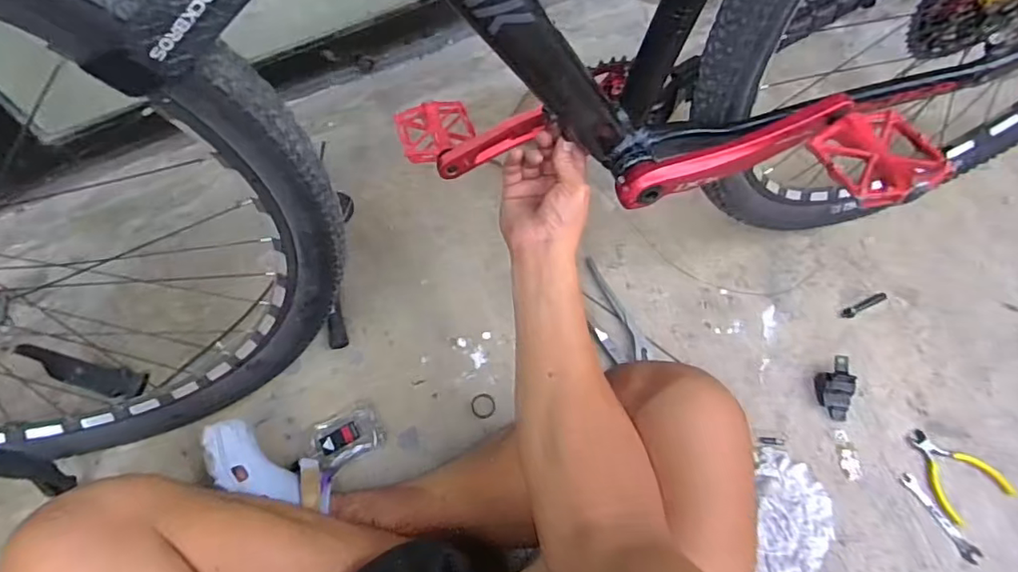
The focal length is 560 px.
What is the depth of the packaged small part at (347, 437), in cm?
75.6
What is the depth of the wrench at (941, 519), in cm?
70.4
